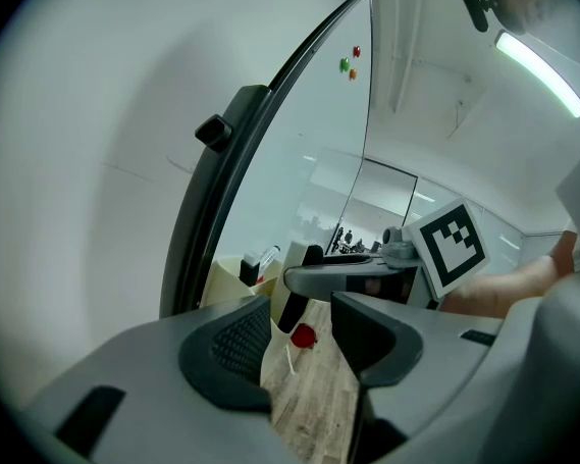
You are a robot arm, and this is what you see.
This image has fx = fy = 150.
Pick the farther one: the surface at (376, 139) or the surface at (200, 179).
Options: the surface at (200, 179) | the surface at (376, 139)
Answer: the surface at (376, 139)
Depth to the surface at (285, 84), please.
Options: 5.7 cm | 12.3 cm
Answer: 12.3 cm
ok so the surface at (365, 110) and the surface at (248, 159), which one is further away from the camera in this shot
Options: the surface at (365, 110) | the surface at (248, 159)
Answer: the surface at (365, 110)
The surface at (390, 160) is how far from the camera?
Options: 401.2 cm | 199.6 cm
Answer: 199.6 cm
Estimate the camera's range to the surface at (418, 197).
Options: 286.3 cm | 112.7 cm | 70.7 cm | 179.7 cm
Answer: 179.7 cm
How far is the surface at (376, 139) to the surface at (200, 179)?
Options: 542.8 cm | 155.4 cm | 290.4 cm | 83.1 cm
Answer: 290.4 cm
